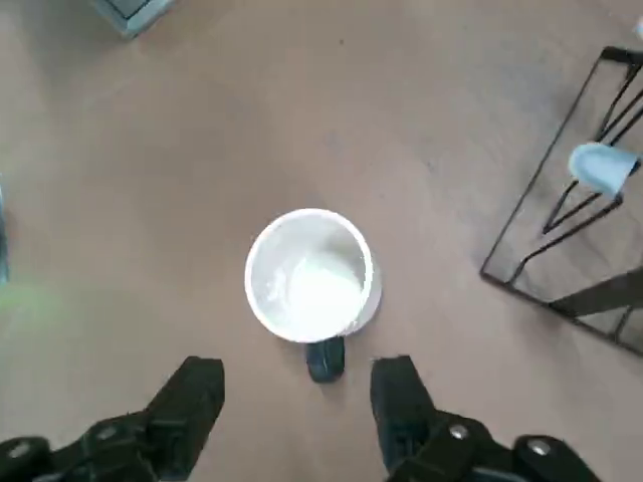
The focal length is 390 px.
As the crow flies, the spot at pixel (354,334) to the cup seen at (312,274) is 2.6 inches.
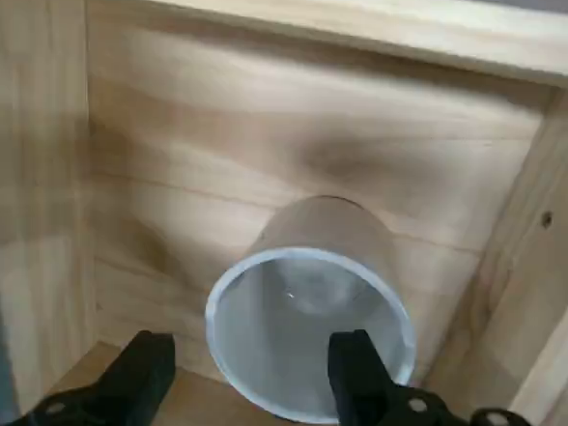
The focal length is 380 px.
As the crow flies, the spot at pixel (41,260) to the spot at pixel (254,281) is 5.5 inches.
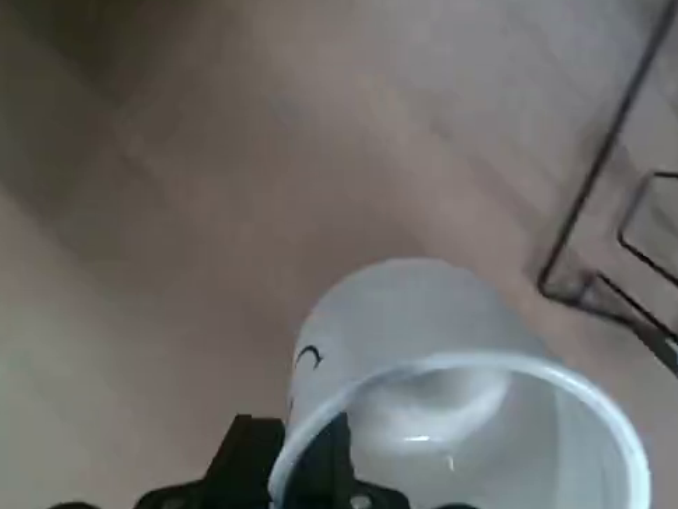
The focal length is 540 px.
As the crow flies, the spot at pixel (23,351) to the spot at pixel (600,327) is 17.2 inches.
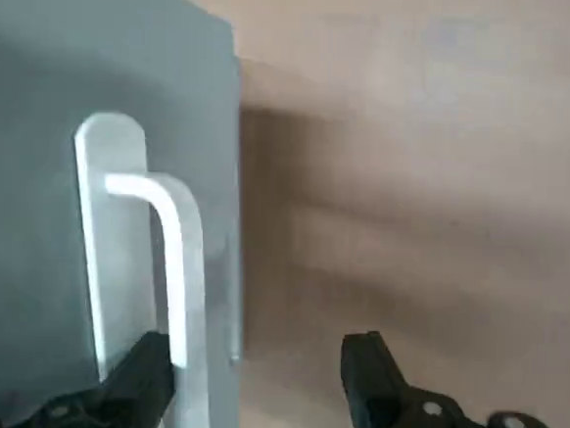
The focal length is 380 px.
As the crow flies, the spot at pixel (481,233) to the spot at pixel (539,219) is 1.7 inches.
